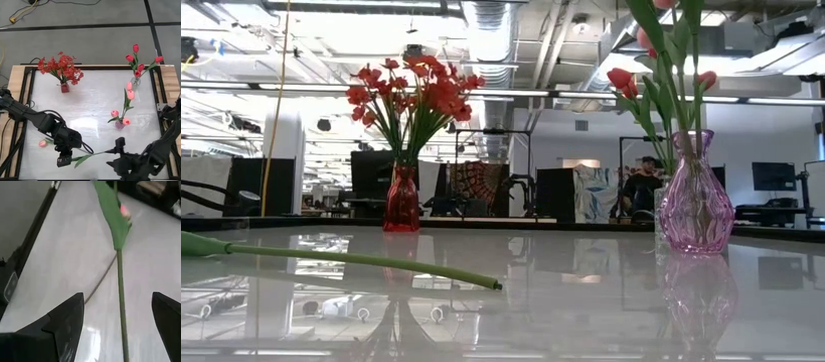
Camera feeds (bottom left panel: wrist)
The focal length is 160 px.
Operator: How far apart are the stem at (121, 301) and point (154, 354) in real space, point to point? Roughly is fine.
Robot: around 5 inches
Operator: Can you tell how far point (2, 220) is from the camera? Roughly is fine.
Robot: around 49 inches
Operator: Find which of the stem at (121, 301) and point (81, 215) lies farther from the camera.
Robot: point (81, 215)
Operator: Guess how far point (154, 354) is from the lens. Roughly is fine.
Robot: around 13 inches
Operator: Does point (65, 284) lie beyond 5.9 inches of the camera?
Robot: yes
Operator: is point (127, 267) closer than 10 inches to the camera
Robot: no
